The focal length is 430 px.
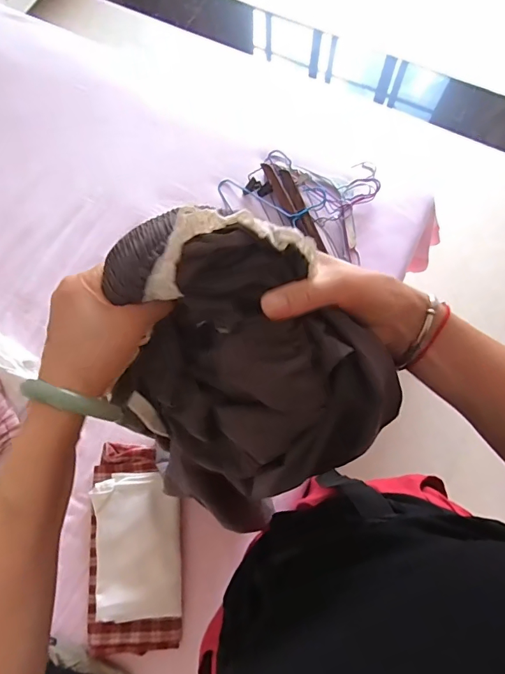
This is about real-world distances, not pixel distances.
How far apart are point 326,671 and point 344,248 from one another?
873 millimetres

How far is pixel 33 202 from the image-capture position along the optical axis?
41.38 inches

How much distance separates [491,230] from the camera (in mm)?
1422

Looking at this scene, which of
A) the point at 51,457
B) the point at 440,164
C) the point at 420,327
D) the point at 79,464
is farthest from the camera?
the point at 440,164

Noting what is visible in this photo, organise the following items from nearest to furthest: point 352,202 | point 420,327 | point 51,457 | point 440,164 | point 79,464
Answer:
1. point 51,457
2. point 420,327
3. point 79,464
4. point 352,202
5. point 440,164

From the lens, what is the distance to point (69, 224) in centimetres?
104.6

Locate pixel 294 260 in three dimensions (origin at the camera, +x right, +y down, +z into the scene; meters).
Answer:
(0.028, -0.051, 0.293)

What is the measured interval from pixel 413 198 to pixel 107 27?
5.180ft

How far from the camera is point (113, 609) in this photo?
784 mm

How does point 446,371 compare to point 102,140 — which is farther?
point 102,140

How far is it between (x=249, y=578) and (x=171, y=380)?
6.76 inches

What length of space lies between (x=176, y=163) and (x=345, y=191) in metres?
0.411

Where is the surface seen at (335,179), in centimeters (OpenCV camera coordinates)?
(20.0, -37.8, 104.5)

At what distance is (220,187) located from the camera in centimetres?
105.4

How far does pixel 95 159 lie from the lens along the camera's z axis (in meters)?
1.057

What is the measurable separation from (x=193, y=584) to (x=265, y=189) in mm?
856

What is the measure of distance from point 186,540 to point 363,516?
1.772ft

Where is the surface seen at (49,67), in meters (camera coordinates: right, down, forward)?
(-0.551, -0.730, 1.178)

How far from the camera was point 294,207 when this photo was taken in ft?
3.326

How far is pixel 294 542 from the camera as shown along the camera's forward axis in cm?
37.8

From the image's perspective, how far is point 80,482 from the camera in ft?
2.933

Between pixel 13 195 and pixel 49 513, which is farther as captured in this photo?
pixel 13 195

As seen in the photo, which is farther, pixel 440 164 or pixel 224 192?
pixel 440 164
